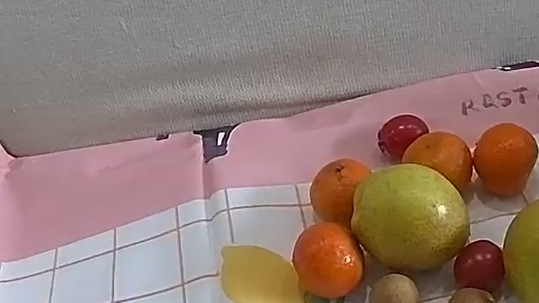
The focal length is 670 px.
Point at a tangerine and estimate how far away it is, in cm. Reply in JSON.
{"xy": [325, 252], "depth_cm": 37.7}
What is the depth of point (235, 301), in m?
0.391
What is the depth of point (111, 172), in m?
0.516
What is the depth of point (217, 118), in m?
0.569
